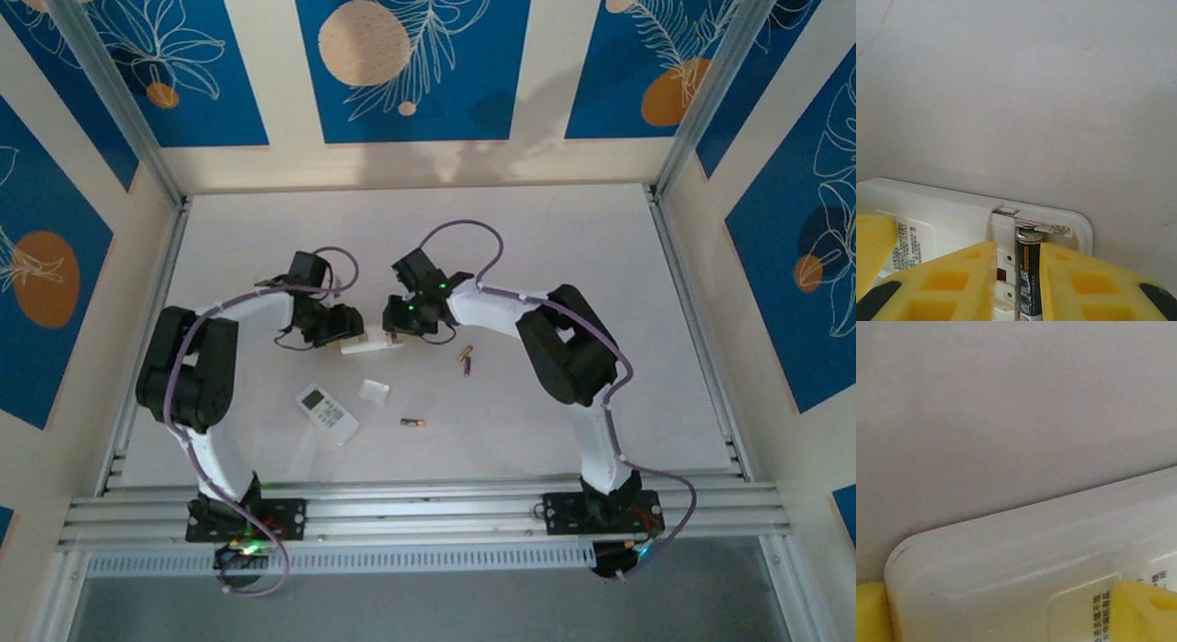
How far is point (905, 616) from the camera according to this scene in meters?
0.082

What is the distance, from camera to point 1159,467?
4.51 inches

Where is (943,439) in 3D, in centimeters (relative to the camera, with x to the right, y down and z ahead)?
(-1.4, -0.8, 8.8)

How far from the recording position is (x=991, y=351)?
86 millimetres

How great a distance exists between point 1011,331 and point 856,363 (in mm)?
30

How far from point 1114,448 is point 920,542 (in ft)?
0.158

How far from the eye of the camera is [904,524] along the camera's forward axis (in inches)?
3.53

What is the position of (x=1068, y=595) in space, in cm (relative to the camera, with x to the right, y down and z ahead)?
(1.0, 2.1, 9.1)

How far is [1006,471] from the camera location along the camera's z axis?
96 millimetres

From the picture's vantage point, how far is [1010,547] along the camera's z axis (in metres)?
0.087

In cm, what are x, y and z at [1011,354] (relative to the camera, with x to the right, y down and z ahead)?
(-0.1, -2.5, 8.8)

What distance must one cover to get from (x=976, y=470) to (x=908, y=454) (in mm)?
14

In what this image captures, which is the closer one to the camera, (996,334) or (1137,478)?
(996,334)

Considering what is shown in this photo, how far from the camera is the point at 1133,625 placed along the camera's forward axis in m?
0.084

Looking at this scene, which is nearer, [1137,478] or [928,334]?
[928,334]

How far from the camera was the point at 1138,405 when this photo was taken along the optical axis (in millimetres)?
106

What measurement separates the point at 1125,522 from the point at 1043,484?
0.019m

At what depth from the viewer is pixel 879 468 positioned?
0.275ft

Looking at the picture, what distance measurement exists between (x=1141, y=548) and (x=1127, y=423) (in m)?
0.028
